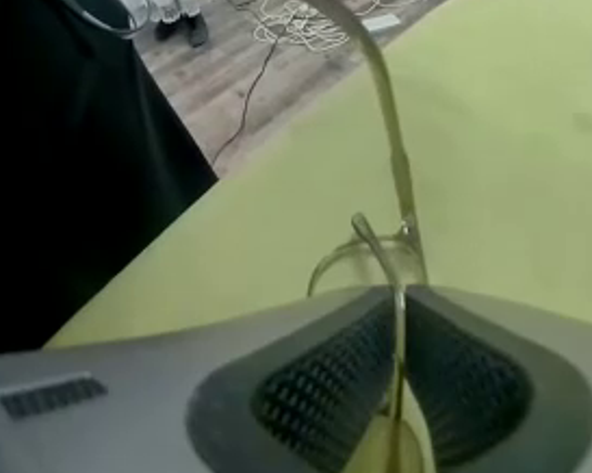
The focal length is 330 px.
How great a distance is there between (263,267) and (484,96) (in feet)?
0.559

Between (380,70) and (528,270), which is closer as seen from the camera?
(528,270)

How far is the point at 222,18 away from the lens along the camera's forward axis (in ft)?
4.818

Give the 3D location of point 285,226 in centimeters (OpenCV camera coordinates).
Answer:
(-0.5, -0.5, 17.0)

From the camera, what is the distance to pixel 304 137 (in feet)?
0.618

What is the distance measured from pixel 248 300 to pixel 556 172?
177 millimetres

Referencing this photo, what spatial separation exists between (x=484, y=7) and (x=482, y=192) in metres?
0.202

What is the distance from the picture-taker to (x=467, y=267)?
0.143 metres

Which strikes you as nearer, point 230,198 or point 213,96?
point 230,198

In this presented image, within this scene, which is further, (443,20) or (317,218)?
(443,20)

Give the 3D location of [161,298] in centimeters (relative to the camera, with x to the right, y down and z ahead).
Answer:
(-6.5, 3.2, 16.9)

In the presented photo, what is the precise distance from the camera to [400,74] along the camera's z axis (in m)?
0.194

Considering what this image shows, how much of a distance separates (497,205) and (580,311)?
0.221ft

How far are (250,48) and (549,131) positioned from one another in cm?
146.1

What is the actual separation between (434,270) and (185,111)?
4.314 feet

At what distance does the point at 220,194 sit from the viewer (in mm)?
185

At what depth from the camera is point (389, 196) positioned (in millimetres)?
164

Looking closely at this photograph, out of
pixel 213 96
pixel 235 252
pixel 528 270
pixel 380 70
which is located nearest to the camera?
pixel 528 270

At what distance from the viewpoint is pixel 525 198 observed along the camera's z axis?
5.72 inches

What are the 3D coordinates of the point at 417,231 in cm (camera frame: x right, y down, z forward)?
(5.8, -0.1, 15.4)

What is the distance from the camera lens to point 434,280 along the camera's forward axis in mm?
145

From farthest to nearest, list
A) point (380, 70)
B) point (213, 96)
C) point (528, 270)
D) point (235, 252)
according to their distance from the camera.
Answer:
point (213, 96) > point (380, 70) > point (235, 252) > point (528, 270)

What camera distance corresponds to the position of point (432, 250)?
149 millimetres
